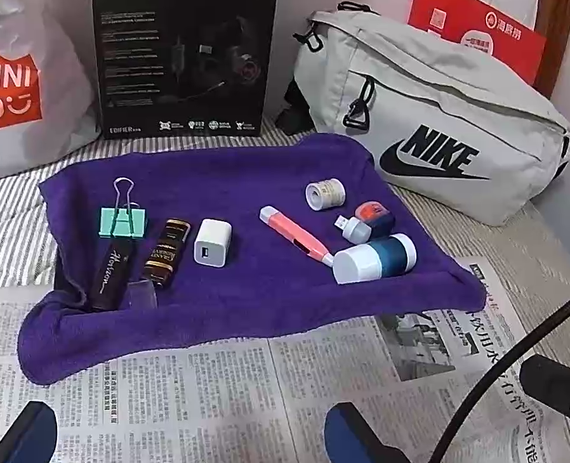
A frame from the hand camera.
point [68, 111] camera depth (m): 0.395
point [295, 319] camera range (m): 0.286
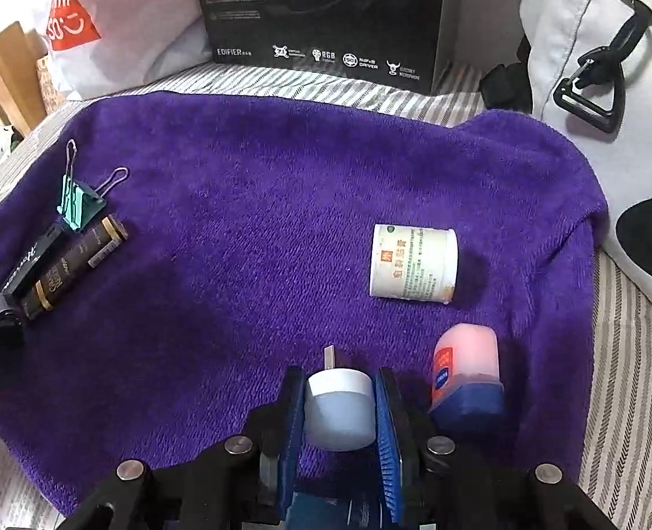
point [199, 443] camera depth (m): 0.118
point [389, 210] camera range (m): 0.169
